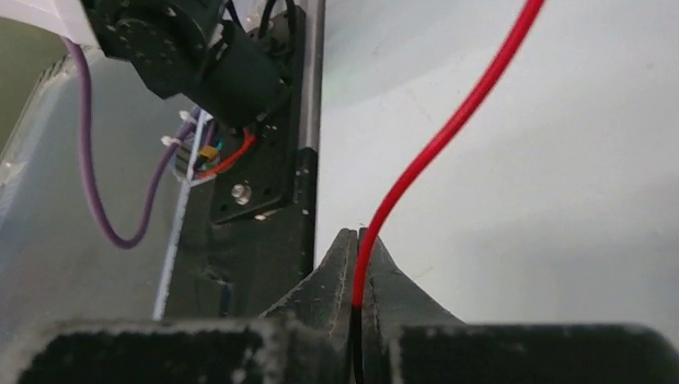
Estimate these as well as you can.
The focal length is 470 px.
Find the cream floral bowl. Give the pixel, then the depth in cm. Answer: cream floral bowl not found
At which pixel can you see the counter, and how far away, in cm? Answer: (658, 139), 20.1 cm
